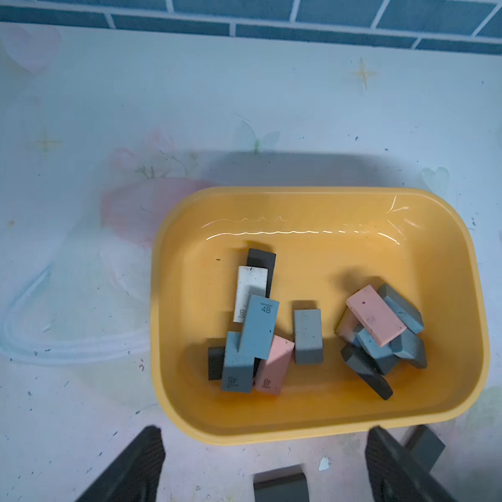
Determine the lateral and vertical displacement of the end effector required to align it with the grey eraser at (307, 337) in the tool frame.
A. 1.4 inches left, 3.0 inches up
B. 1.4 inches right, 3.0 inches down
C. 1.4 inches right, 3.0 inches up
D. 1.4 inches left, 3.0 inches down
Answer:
B
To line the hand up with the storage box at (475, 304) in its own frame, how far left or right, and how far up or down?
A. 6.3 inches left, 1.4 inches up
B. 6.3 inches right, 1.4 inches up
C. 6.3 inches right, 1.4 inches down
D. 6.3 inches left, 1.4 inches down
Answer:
C
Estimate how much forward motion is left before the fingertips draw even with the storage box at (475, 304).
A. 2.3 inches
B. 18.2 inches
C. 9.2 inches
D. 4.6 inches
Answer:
D
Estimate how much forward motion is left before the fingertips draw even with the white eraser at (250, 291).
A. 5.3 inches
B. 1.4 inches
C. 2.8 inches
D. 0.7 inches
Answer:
A
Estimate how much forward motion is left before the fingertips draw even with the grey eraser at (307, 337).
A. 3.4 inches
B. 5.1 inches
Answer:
B
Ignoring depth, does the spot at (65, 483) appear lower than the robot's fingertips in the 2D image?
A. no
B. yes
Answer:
B
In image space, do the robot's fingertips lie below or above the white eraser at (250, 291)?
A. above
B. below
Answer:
B
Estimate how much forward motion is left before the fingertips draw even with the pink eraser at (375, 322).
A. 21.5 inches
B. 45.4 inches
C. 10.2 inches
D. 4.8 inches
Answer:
D
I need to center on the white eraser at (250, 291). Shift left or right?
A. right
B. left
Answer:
B
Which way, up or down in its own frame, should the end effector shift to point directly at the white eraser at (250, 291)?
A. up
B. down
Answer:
B
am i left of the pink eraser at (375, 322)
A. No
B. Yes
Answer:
B
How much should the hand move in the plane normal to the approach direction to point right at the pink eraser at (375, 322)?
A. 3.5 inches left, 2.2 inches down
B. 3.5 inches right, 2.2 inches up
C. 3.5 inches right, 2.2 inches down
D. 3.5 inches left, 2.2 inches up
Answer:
C
